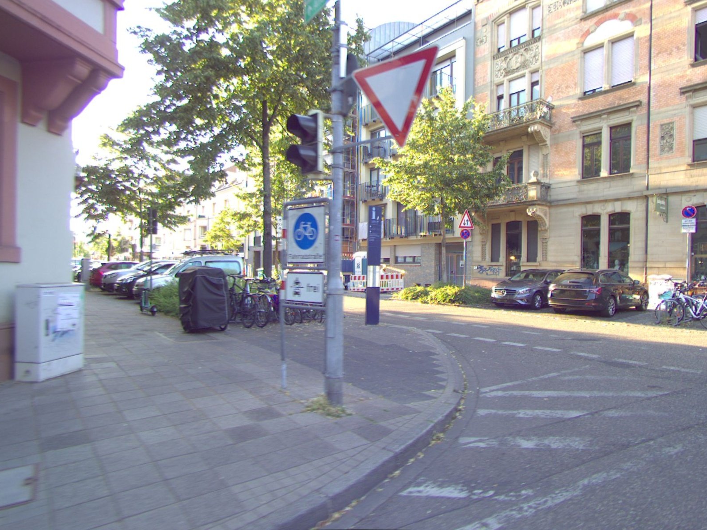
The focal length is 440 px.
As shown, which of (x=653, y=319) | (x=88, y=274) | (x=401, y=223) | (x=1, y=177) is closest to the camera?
(x=1, y=177)

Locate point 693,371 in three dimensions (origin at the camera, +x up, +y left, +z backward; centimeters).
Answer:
(-149, -496, -625)

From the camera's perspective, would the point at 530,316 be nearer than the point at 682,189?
Yes

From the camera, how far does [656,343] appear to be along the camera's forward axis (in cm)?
845

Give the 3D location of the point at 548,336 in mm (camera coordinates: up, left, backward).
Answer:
(-1503, -4243, -9386)

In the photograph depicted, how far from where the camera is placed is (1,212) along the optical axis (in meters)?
4.91

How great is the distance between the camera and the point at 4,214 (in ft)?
16.2

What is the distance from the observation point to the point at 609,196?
1908 centimetres

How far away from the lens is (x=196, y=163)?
1202 cm

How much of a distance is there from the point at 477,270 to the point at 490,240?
5.76ft

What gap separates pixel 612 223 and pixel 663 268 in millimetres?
2859

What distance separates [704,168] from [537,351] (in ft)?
46.4

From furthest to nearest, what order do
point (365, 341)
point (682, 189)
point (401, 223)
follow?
point (401, 223)
point (682, 189)
point (365, 341)

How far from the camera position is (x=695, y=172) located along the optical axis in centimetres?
1665

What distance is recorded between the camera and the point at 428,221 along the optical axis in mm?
28073

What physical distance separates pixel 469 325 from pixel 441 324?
27.7 inches

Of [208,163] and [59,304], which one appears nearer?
[59,304]

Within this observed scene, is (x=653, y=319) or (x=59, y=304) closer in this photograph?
(x=59, y=304)

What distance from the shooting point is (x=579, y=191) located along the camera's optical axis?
20.2 meters

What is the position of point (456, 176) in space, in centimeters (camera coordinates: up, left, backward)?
(378, -457, -1929)

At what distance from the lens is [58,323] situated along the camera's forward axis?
5080 millimetres

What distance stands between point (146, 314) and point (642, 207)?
62.9 feet

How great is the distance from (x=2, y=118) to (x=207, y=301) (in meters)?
4.33
